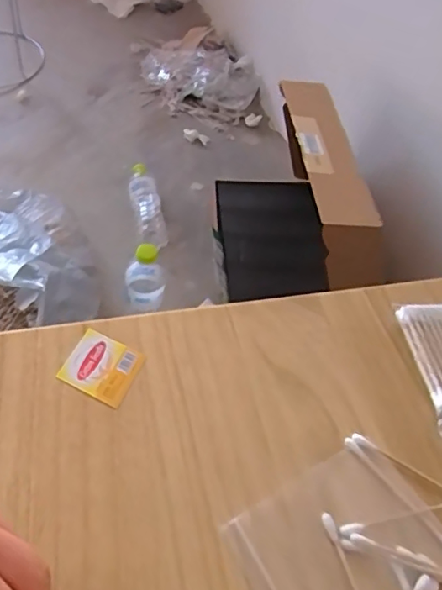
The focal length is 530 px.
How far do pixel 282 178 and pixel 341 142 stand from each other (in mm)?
310

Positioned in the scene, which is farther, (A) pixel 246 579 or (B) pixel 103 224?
(B) pixel 103 224

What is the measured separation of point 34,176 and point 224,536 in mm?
1039

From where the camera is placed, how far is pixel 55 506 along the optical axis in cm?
28.5

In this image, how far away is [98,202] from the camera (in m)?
1.101

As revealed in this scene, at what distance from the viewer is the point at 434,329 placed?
368 millimetres

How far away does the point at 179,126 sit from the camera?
1.310m

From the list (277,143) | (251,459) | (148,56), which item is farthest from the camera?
(148,56)

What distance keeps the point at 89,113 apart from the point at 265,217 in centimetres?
61.7

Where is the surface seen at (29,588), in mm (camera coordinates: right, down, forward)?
(-79, 117, 228)

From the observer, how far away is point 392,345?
0.372 meters

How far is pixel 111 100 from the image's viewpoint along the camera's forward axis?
1408 mm

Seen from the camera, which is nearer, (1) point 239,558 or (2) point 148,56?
(1) point 239,558

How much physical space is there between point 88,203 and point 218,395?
33.37 inches

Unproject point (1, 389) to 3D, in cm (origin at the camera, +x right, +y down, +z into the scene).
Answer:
(-13.2, 5.6, 31.4)

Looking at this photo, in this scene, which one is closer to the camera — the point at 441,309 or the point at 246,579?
the point at 246,579

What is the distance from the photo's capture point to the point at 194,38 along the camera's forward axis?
1.523 m

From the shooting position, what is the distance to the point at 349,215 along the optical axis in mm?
699

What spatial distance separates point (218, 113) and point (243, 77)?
125 mm

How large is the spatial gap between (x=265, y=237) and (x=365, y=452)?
0.709m

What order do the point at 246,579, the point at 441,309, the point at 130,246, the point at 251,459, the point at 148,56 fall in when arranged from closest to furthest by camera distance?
the point at 246,579 < the point at 251,459 < the point at 441,309 < the point at 130,246 < the point at 148,56

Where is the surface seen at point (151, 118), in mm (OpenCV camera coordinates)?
(-184, -473, 1348)

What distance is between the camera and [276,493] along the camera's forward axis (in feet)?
1.006
